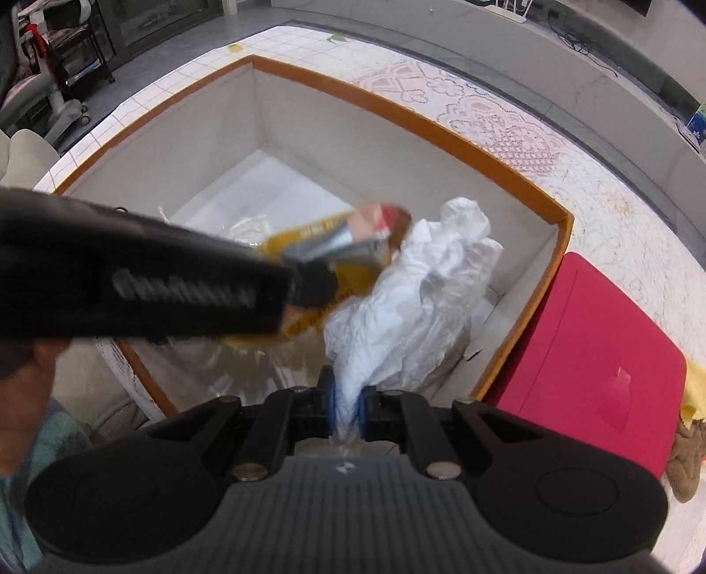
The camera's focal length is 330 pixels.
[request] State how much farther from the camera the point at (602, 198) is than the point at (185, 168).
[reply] ~59 mm
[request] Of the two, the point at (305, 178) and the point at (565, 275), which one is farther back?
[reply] The point at (305, 178)
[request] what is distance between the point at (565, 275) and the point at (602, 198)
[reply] ~317 mm
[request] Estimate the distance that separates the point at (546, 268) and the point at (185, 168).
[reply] ~304 mm
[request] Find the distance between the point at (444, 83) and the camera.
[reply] ~415 mm
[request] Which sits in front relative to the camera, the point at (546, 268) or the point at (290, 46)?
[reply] The point at (546, 268)
